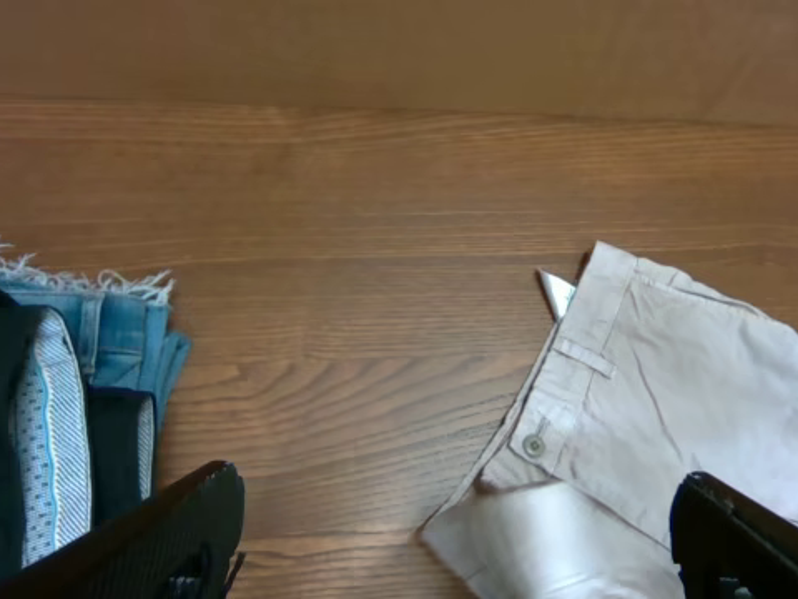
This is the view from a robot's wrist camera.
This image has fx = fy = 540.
Input: fingers to the shorts at <710, 400> how far
Output: 16.5 inches
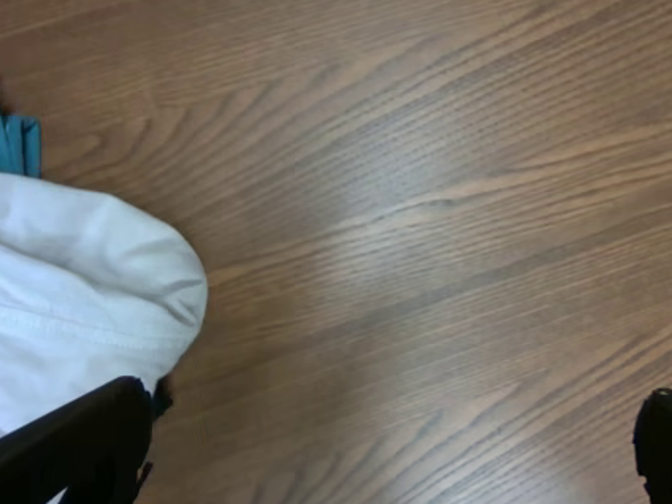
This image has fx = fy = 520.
Input: fingers to the shorts at <18, 303> how far
Output: 10.5 inches
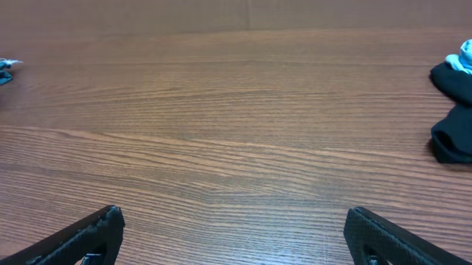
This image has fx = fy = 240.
Input: fingers to the black cloth at <461, 129> how far
Output: 12.1 inches
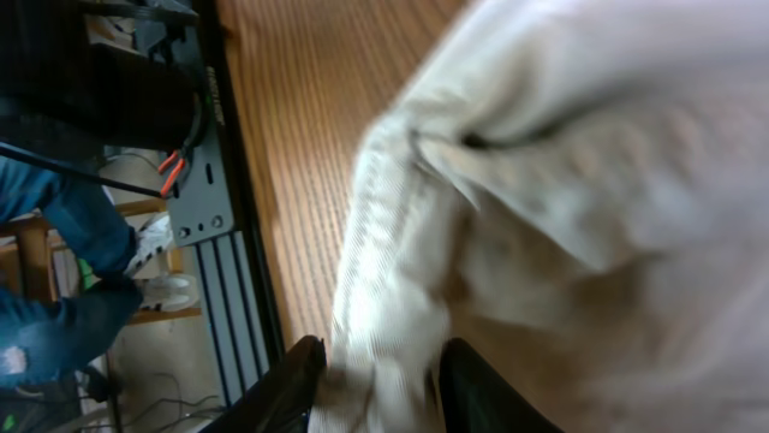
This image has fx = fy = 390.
Input: fingers to the shorts at <577, 156> how far
Output: 5.3 inches
